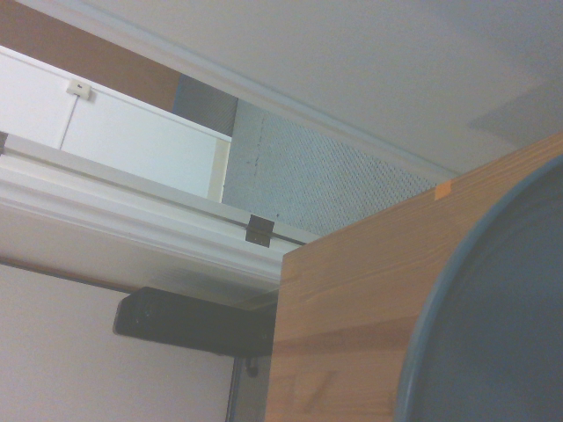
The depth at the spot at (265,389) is 2.38m.
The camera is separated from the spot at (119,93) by 3.42m.
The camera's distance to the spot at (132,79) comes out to 5.06m.
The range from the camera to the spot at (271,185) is 2.87m.
